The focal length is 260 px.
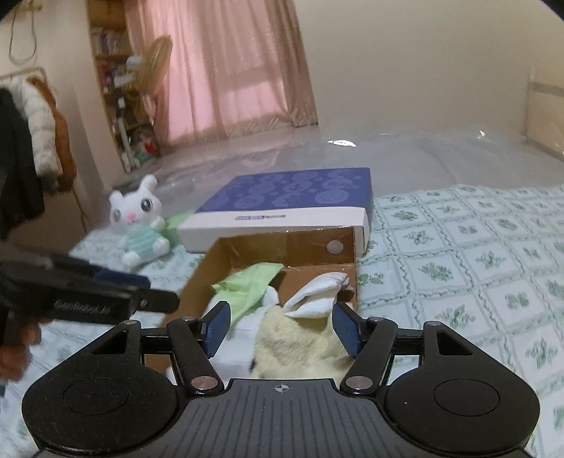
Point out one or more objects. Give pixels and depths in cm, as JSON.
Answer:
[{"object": "rolled white towel", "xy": [317, 292], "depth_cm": 25.3}, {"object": "light green cloth", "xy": [252, 282], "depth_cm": 35.0}, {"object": "fluffy cream-yellow cloth", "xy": [300, 348], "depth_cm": 22.7}, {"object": "blue patterned lid", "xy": [292, 200], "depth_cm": 48.8}, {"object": "open brown cardboard box", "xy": [282, 242], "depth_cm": 39.8}, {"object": "white plush rabbit", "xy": [139, 225], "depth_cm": 49.5}]

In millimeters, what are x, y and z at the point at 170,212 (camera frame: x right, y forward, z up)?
(-336, 745, 95)

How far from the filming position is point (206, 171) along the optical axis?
1.05 m

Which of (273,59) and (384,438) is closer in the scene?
(384,438)

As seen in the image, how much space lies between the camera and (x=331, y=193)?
1.569 feet

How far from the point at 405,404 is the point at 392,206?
0.51 m

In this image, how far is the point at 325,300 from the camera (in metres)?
0.25

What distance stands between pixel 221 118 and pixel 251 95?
297 mm

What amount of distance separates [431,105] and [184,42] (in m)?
1.85

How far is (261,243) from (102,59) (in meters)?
2.18

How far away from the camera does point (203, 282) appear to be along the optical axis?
1.186 ft

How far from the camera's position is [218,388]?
6.1 cm

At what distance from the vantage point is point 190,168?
1.18 metres

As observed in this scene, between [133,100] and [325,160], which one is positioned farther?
[133,100]

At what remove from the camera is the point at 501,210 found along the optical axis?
1.313 ft

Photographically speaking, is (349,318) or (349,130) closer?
(349,318)

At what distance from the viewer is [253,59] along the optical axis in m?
1.60

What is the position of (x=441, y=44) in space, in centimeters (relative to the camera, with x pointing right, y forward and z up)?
(75.3, 79.8, 93.9)
